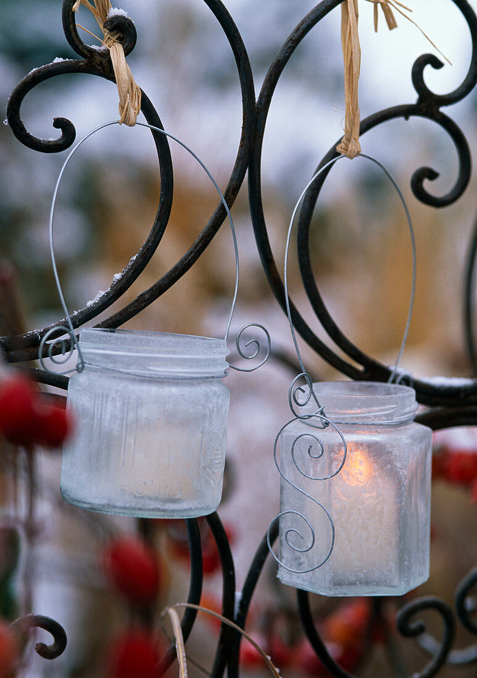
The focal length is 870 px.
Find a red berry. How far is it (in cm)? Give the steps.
Location: (133, 569)
Opposite edges: (114, 539), (152, 600)
Apparent size = sqrt((152 - 114)^2 + (600 - 539)^2) = 72 px
Actual size: about 2.9 cm
Distance = focal length * actual size / apparent size = 870 * 2.9 / 72 = 35.0 cm
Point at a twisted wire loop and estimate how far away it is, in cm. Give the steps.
Location: (307, 475)
Opposite edges: (297, 573), (308, 375)
Apparent size = sqrt((308 - 297)^2 + (573 - 375)^2) = 198 px
Actual size: about 9.8 cm
Distance = focal length * actual size / apparent size = 870 * 9.8 / 198 = 43.1 cm
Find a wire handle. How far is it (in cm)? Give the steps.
Location: (318, 411)
Opposite edges: (290, 570), (361, 153)
Apparent size = sqrt((361 - 290)^2 + (570 - 153)^2) = 423 px
Actual size: about 20.9 cm
Distance = focal length * actual size / apparent size = 870 * 20.9 / 423 = 43.0 cm
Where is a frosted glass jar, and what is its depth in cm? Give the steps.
Location: (358, 494)
Opposite edges: (349, 593), (366, 384)
Apparent size = sqrt((366 - 349)^2 + (593 - 384)^2) = 210 px
Actual size: about 10.4 cm
Distance = focal length * actual size / apparent size = 870 * 10.4 / 210 = 43.1 cm
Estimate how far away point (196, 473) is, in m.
0.396
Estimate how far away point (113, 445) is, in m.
0.391
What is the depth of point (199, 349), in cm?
40.4
